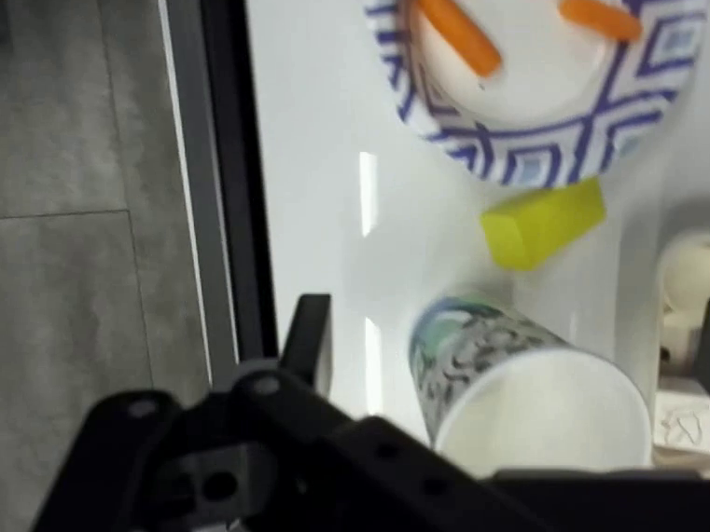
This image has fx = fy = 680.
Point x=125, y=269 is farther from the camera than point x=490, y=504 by 44.8 in.
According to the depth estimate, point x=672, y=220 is 14.4 in from the camera.
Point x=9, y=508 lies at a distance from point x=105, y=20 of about 35.4 in.
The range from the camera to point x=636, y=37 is 12.3 in.
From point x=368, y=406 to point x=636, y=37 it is 9.0 in.
